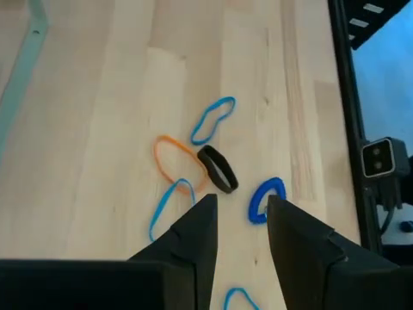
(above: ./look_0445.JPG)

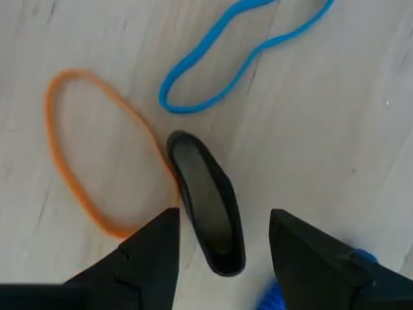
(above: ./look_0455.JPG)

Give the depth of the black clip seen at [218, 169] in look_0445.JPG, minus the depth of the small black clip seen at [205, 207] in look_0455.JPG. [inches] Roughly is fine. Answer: 7 in.
